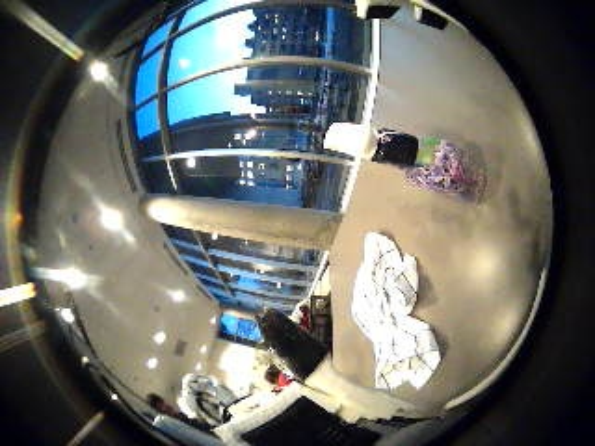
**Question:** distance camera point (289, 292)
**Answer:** roughly 4.71 m

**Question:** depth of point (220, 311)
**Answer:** roughly 5.33 m

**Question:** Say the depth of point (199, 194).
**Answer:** roughly 2.98 m

